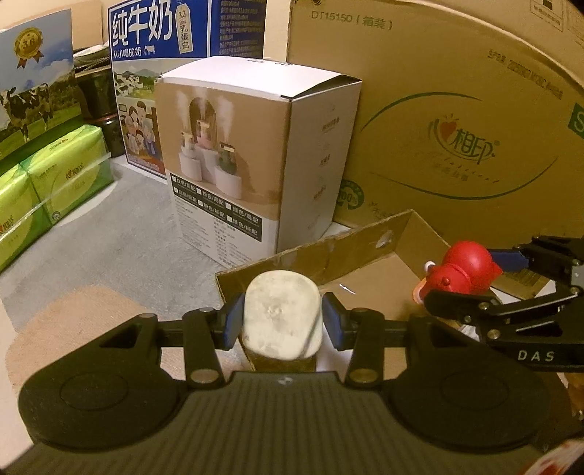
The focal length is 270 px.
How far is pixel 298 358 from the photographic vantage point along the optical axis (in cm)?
12.5

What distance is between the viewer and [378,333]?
0.266 ft

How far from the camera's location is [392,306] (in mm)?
246

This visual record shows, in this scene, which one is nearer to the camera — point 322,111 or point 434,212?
point 322,111

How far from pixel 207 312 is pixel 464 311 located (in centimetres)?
14.2

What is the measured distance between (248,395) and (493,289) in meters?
0.352

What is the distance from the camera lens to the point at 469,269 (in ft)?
0.514

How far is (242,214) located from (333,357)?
0.452 ft

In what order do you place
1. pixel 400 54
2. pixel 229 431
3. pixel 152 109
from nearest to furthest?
pixel 229 431, pixel 400 54, pixel 152 109

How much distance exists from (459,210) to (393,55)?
0.556 feet

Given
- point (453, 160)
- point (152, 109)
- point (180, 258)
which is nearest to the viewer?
point (453, 160)

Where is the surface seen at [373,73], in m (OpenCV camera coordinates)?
(0.082, -0.145, 0.212)

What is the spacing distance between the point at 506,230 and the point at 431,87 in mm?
171

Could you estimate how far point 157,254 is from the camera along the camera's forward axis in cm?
27.2

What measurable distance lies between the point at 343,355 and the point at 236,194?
156 millimetres

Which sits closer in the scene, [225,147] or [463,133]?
[225,147]

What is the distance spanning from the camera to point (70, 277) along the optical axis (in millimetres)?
231

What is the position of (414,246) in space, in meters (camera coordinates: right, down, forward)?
(0.140, 0.017, 0.271)

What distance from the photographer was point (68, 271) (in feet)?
0.775

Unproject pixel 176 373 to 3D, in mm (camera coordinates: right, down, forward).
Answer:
(-85, 113, 182)

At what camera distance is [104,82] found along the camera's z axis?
12.69 inches

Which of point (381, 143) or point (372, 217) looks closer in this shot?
point (381, 143)

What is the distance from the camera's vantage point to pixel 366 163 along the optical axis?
272 mm
